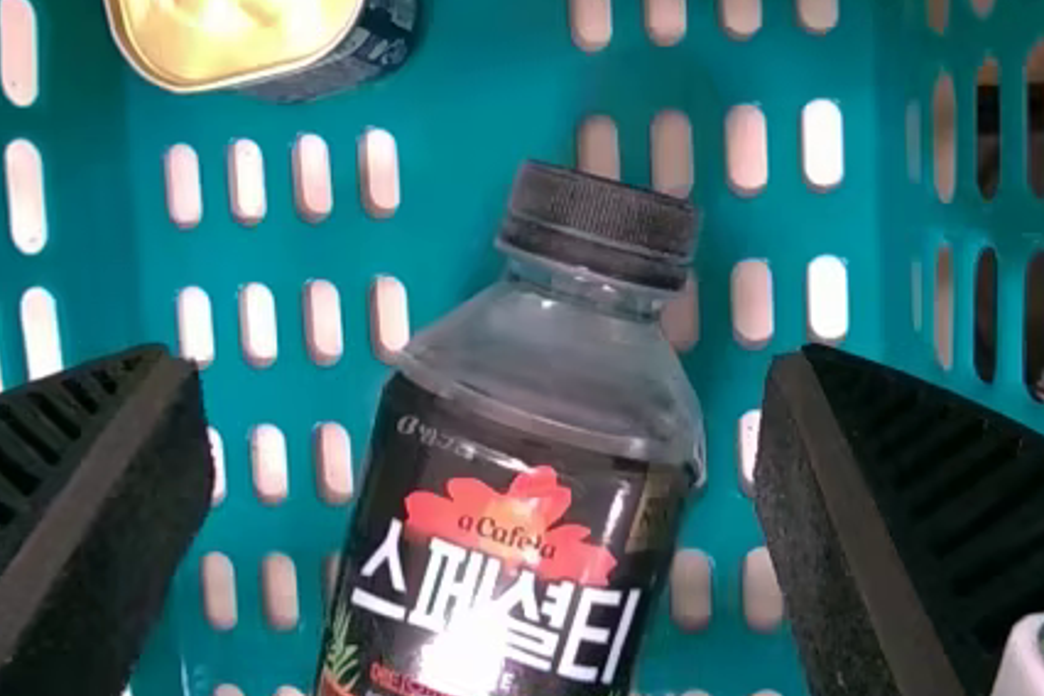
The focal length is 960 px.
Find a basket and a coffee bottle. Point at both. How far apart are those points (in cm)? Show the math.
Basket: at (479, 8), depth ≈ 23.7 cm
Coffee bottle: at (515, 545), depth ≈ 17.4 cm
Difference across the image ≈ 11.6 cm
Depth difference = 23.7 − 17.4 = 6.3 cm
Distance = √(difference across the image² + depth difference²) = √(11.6² + 6.3²) = 13.2 cm
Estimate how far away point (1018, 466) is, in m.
0.09
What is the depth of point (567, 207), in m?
0.18
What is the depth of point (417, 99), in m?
0.24
